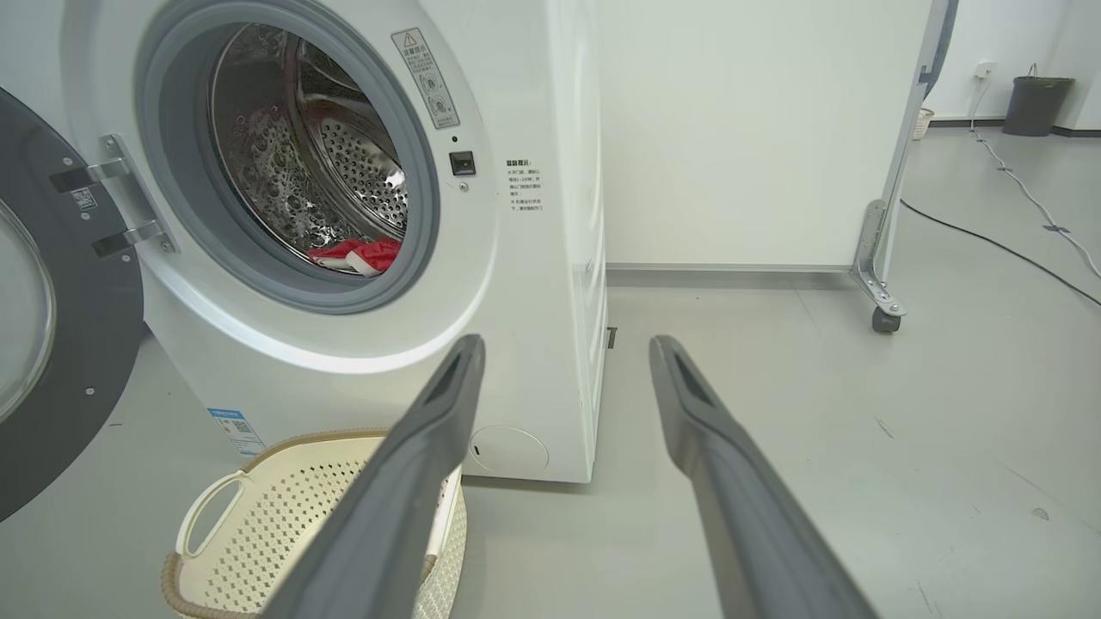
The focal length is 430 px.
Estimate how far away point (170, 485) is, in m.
0.691
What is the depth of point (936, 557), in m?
0.489
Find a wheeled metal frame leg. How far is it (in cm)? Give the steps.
Location: (888, 315)
Edges: (865, 217), (885, 331)
Size in the image = sqrt((885 - 865)^2 + (331 - 217)^2) = 116 px
True size ≈ 24.5 cm
Depth = focal length * true size / size in the image = 430 * 24.5 / 116 = 90.8 cm
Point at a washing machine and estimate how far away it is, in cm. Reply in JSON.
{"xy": [242, 134], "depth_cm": 56.9}
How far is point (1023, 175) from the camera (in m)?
1.513
